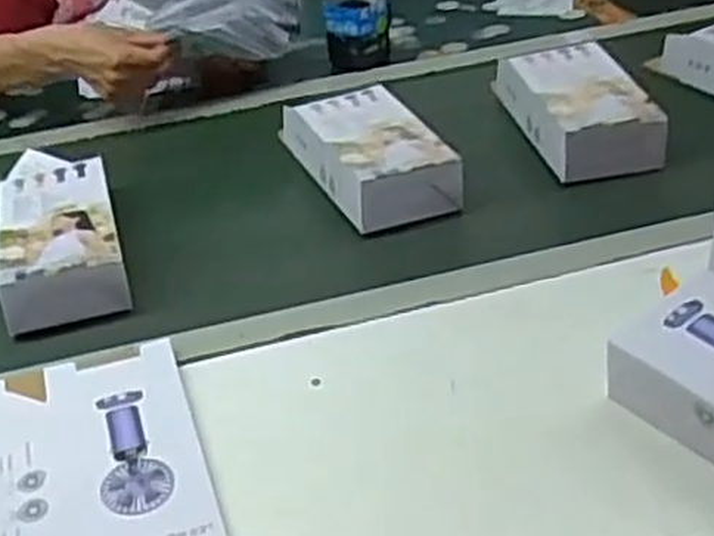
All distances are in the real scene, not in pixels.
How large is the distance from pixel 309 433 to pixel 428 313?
0.14 metres

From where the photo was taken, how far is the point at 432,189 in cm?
82.5

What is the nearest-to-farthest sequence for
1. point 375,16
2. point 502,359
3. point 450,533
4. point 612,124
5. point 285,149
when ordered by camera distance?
1. point 450,533
2. point 502,359
3. point 612,124
4. point 285,149
5. point 375,16

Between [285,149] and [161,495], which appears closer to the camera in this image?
[161,495]

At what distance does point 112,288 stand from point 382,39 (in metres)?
0.48

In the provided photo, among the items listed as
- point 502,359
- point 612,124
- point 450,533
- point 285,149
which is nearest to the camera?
point 450,533

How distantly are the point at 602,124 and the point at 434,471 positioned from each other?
0.37 meters

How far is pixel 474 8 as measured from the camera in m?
1.21

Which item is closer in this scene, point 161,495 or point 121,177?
point 161,495

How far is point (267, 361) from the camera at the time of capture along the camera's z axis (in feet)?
2.26

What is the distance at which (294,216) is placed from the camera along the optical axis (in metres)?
0.86

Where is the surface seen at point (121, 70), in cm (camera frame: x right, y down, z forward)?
(-23.9, -20.1, 96.4)

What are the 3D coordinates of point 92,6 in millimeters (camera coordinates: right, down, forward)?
(-342, -337, 1223)

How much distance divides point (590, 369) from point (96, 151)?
496 millimetres

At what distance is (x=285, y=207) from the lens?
866 millimetres

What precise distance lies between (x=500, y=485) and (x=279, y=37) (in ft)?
2.02

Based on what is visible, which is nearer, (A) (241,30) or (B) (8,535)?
(B) (8,535)

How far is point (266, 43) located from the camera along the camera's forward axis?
3.378 feet

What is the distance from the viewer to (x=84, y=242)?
2.497 feet

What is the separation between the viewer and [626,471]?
593mm

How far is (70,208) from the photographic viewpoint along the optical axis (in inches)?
31.46

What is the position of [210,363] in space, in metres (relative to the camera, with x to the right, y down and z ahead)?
(-0.107, 0.070, 0.691)

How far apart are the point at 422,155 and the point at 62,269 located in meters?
0.31
